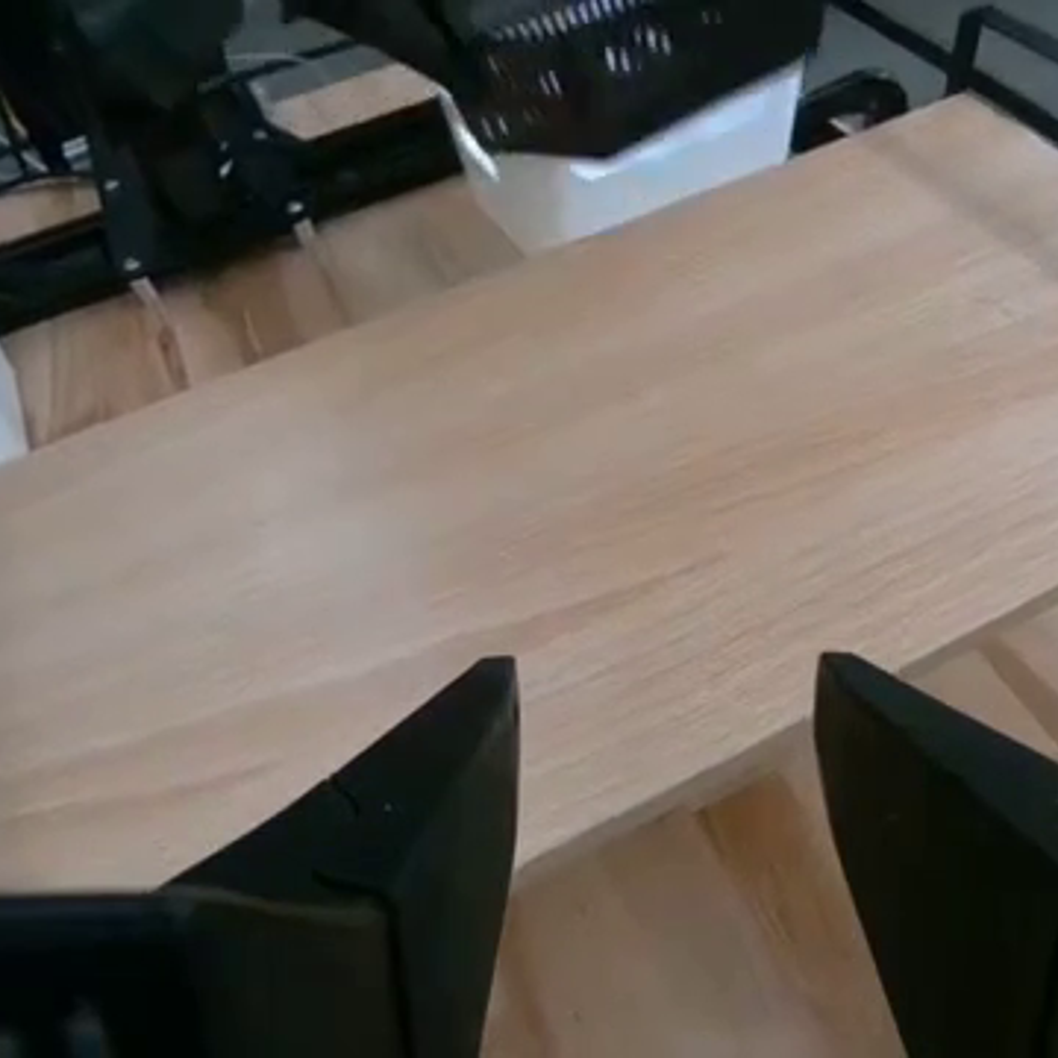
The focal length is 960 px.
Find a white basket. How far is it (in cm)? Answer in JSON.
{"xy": [553, 201], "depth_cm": 53.1}
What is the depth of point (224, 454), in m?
0.298
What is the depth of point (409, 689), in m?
0.237
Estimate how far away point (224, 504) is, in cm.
28.5
